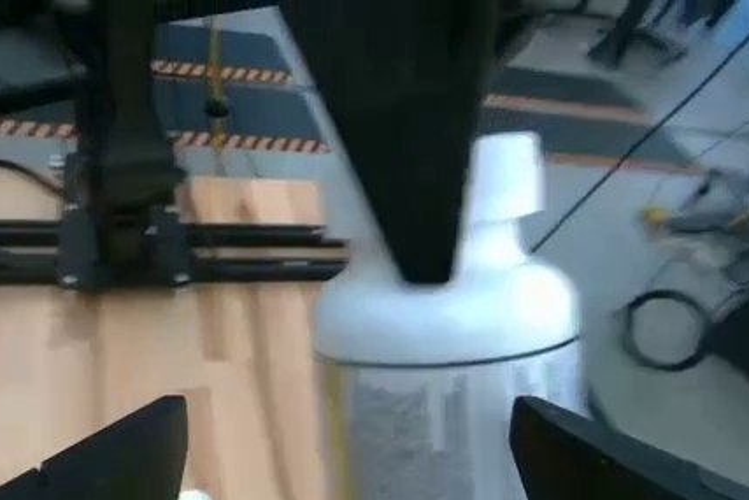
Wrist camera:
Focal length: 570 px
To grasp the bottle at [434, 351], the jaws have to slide right.
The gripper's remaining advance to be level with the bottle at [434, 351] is 1cm.
